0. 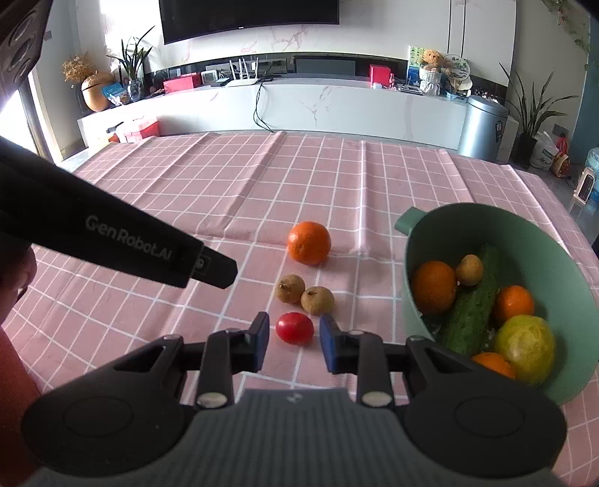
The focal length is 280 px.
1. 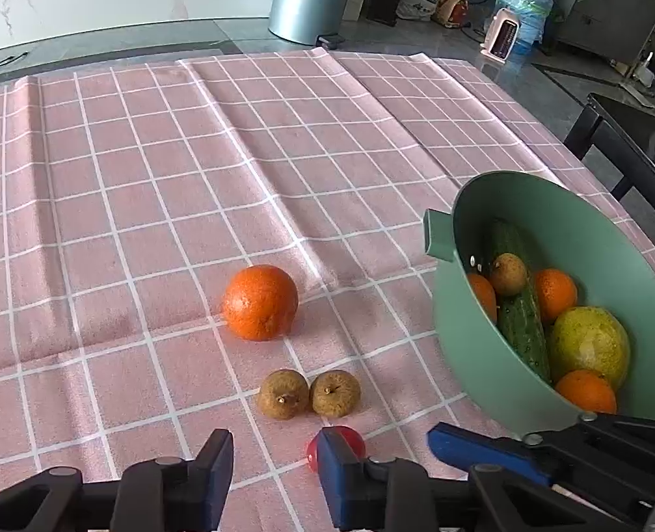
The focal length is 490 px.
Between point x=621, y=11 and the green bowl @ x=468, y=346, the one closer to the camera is the green bowl @ x=468, y=346.
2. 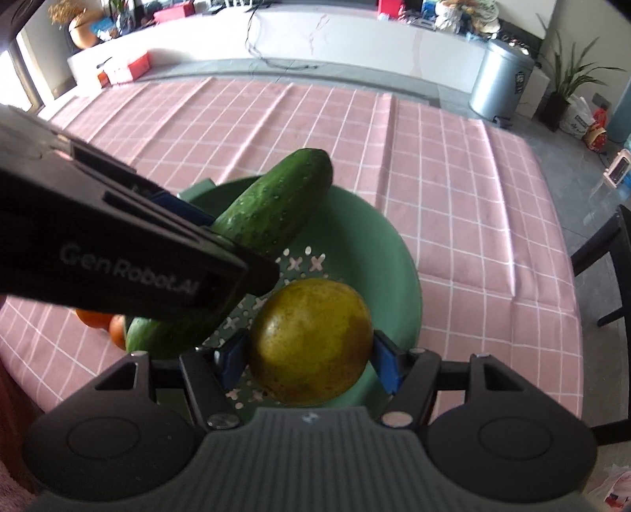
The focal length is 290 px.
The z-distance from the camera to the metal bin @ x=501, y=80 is 0.925 metres.
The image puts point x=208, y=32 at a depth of 1.249 metres.
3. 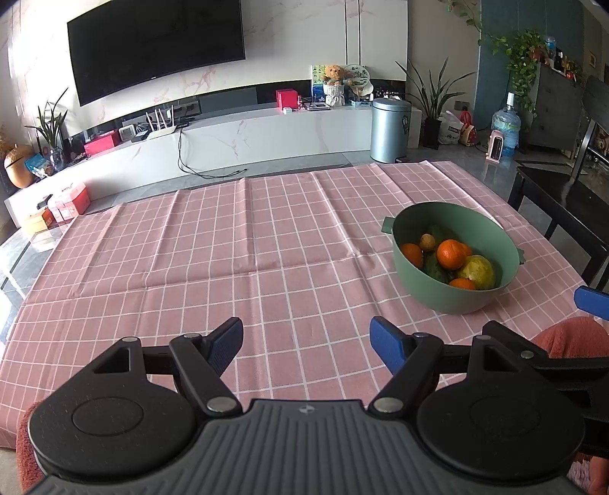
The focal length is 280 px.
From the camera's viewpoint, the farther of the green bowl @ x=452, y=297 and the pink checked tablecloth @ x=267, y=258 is the pink checked tablecloth.
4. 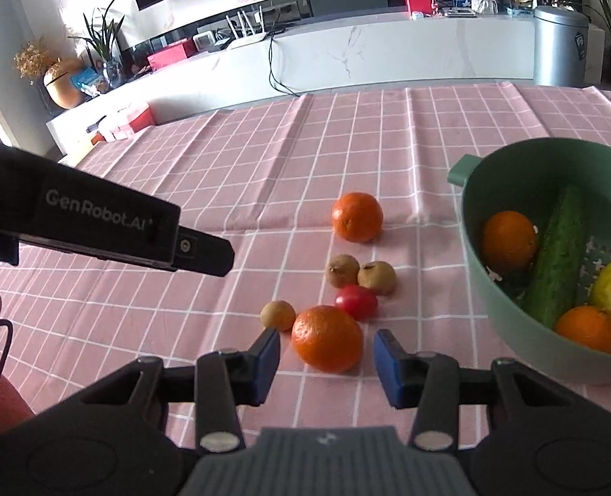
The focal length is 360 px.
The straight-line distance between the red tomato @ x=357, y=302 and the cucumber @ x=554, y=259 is 0.140 metres.
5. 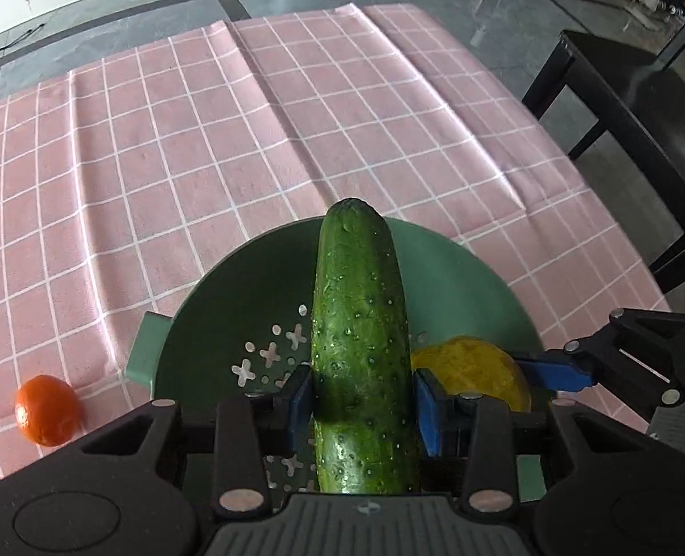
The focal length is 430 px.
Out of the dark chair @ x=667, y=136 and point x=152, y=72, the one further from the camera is the dark chair @ x=667, y=136.
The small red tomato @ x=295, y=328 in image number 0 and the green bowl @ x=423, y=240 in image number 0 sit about 0.126 metres from each other.
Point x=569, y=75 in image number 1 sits 2.328 metres from the camera.
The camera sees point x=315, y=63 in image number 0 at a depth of 1.549 metres.
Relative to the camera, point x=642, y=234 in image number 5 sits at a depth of 1.016 metres.
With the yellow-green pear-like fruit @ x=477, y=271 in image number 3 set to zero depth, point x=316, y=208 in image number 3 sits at 0.233 metres.
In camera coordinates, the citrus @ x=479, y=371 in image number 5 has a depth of 0.160 metres.
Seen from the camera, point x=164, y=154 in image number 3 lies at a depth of 1.577 metres.
